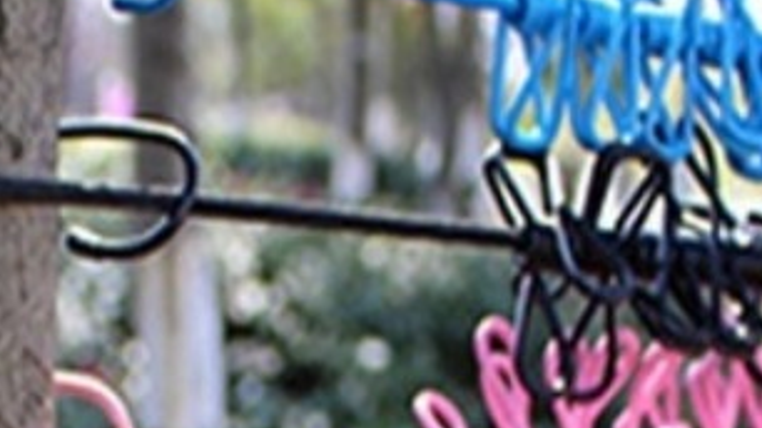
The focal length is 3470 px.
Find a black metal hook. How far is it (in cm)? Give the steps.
Location: (138, 195)
Edges: (133, 260), (138, 115)
Size in pixels = √((138 - 133)² + (260 - 115)²) = 145 px
True size ≈ 3.5 cm
Depth = focal length · true size / size in pixels = 3470 · 3.5 / 145 = 83.8 cm
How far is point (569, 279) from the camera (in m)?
0.891
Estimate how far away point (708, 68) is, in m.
0.931
